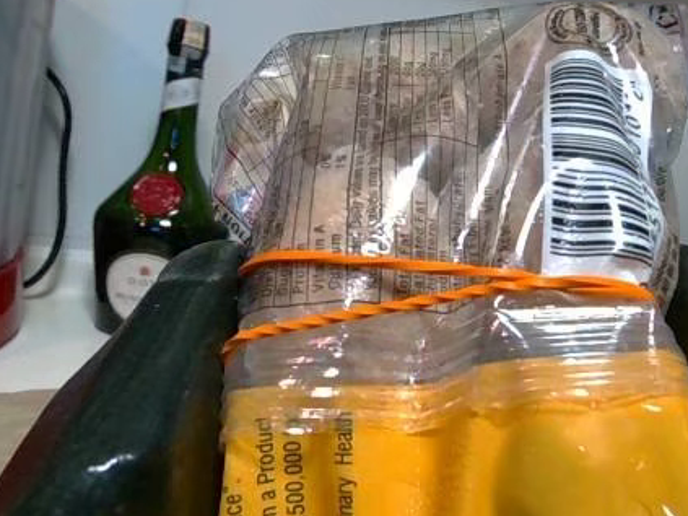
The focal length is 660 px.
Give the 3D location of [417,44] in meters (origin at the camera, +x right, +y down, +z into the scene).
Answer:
(0.010, -0.030, 0.092)

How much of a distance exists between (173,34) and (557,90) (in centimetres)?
46.8

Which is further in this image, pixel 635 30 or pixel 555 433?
pixel 635 30

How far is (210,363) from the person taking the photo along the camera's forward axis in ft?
0.23

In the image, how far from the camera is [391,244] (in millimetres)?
72

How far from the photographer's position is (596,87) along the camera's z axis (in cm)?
7.7

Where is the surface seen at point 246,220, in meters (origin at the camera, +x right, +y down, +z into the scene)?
(-0.014, -0.005, 0.095)

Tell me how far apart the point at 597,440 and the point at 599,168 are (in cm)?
2.9

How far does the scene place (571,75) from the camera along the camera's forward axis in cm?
7.8

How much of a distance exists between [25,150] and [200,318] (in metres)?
0.43

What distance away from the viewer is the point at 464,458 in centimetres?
6.3

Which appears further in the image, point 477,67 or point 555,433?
point 477,67

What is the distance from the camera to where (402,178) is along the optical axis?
7.6 centimetres

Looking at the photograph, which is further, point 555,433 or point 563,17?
point 563,17

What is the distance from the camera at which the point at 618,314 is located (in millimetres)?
64

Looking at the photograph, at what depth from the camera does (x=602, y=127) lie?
0.07m

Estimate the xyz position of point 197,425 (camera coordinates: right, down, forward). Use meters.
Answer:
(-0.014, 0.015, 0.064)

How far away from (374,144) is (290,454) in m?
0.04

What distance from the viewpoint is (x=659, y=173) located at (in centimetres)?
7.5

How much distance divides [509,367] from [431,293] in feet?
0.04
